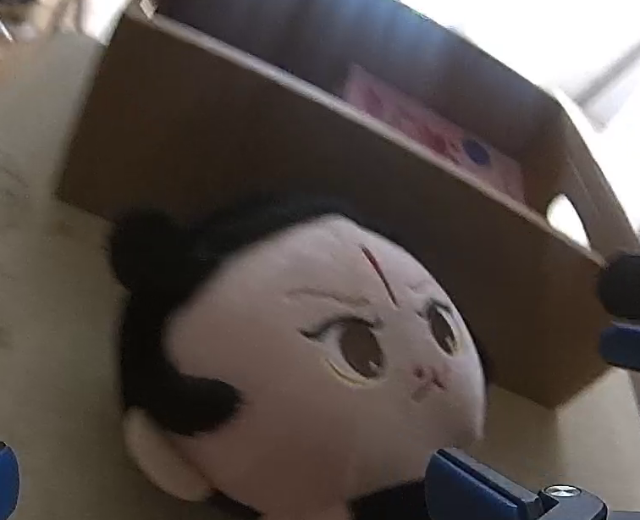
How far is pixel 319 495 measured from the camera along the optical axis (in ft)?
0.66

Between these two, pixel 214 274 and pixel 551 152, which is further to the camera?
pixel 551 152

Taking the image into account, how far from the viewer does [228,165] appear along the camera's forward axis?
30.5cm

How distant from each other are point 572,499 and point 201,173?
24.5cm

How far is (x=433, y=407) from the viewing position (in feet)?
0.71

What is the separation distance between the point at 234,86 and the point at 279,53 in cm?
29.1

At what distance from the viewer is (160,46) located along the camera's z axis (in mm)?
264

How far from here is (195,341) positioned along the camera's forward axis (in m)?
0.20

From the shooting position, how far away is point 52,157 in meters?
0.33

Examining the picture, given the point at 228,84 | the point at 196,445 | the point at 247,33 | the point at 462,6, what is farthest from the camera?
the point at 462,6

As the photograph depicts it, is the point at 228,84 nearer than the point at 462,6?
Yes

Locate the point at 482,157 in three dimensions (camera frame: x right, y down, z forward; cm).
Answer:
(14.5, -9.2, 55.9)

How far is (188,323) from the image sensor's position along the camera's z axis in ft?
0.68

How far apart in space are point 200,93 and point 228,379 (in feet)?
0.46

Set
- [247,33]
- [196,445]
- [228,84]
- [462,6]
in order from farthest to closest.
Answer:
[462,6] → [247,33] → [228,84] → [196,445]

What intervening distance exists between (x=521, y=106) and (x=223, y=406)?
486 millimetres

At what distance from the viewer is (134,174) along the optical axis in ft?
1.00

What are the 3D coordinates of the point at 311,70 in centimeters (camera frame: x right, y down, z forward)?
(-0.5, -16.8, 55.5)

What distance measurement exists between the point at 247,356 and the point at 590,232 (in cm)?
37.3

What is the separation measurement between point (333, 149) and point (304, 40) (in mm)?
283

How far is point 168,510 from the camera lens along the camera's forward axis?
0.766ft

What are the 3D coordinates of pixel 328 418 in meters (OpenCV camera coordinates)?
(0.003, 0.050, 0.200)

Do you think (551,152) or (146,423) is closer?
(146,423)
